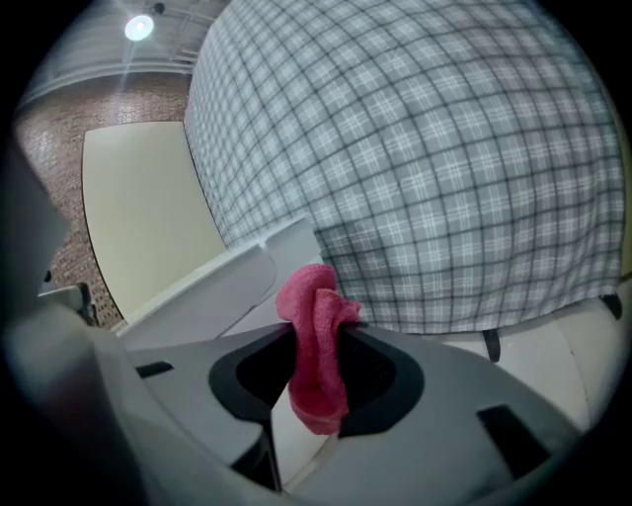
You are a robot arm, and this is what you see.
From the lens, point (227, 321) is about 0.135 m away.
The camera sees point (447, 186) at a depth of 0.212 m.
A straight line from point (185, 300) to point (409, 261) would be 0.395 m long.
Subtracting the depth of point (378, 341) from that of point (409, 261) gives 0.245 m.
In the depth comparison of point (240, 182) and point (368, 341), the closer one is point (368, 341).
